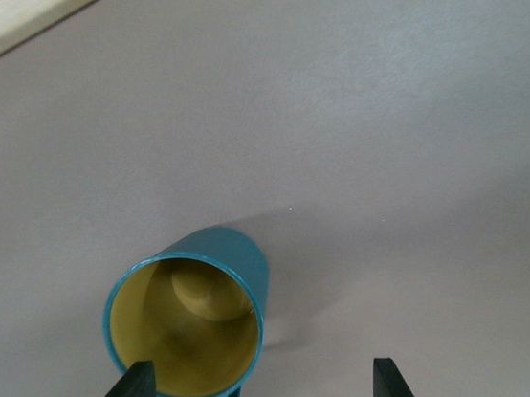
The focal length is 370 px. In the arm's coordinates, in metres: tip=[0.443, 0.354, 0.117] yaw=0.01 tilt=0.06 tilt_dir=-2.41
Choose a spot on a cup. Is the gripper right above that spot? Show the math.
Cup: pixel (187, 321)
Going straight down, the gripper lands at: (280, 285)
Error right in the picture ≈ -0.065 m
Error up in the picture ≈ -0.019 m
Picture right, in the arm's axes = (cos(yaw), sin(yaw)) = (cos(0.01), sin(0.01)) = (1.000, 0.010)
Picture up, in the arm's axes = (-sin(yaw), cos(yaw)) = (-0.010, 1.000)
Move = error right × picture right + error up × picture up = -0.065 × (1.000, 0.010) + (-0.019) × (-0.010, 1.000) = (-0.065, -0.020) m
Target = tip + move = (0.443, 0.354) + (-0.065, -0.020) = (0.378, 0.334) m
Length of the move = √((-0.065)² + (-0.020)²) = 0.068 m
Lined up (within 0.02 m)? 0.068 ≥ 0.02, so no
